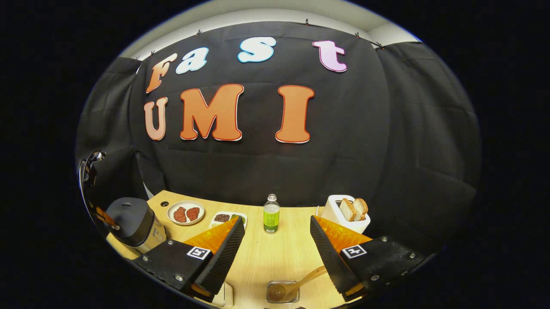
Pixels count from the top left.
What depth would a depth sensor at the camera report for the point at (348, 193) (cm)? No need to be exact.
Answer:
It's about 71 cm away.
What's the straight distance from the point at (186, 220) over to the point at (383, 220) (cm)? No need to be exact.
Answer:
Roughly 106 cm.
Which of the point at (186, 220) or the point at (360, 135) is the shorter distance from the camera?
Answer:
Closer: the point at (186, 220)
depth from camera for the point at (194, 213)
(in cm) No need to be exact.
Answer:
About 53 cm.
